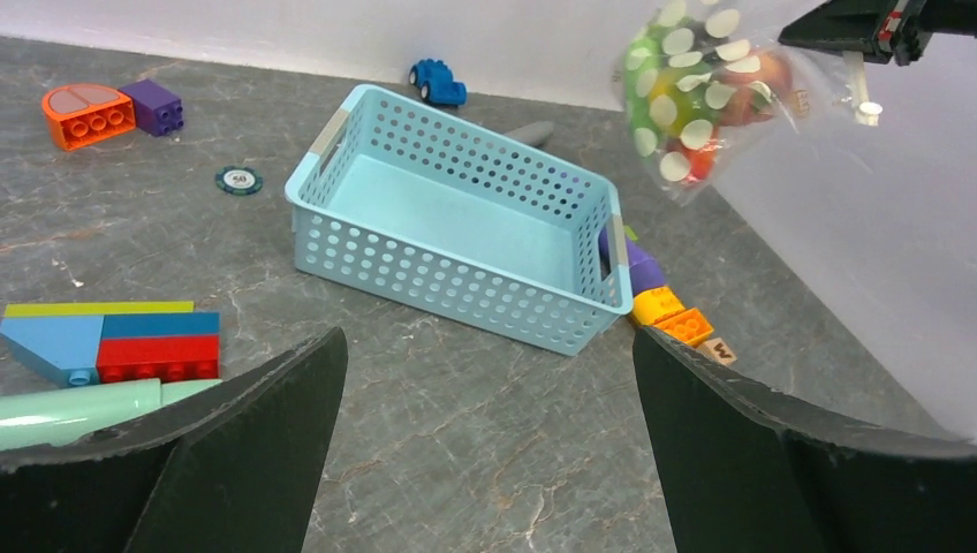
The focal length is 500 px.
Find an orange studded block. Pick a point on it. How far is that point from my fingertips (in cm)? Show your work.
Where the fingertips would meet: pixel (489, 340), depth ≈ 14.9 cm
Orange studded block: pixel (90, 114), depth ≈ 42.5 cm
Forward = object depth − fingertip depth = 42.5 − 14.9 = 27.6 cm
Right of the fingertips ≈ -34.8 cm
Down from the fingertips ≈ -16.0 cm
Distance = √(forward² + right² + down²) = √(27.6² + (-34.8)² + (-16.0)²) = 47.2 cm
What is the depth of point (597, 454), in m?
0.415
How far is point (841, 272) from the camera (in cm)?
74.8
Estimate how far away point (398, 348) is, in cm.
41.1
